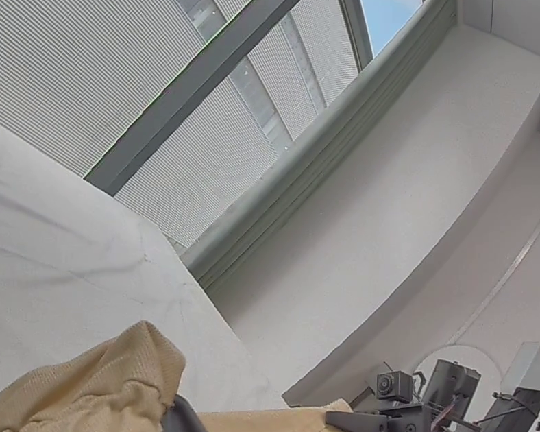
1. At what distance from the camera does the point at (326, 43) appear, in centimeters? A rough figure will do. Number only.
190
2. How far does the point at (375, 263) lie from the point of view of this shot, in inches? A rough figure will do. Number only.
83
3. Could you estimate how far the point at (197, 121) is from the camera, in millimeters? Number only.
1535
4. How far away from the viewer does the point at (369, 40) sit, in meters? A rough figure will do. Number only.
2.19
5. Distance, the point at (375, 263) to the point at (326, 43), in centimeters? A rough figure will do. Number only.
123
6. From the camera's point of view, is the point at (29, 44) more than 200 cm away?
nope
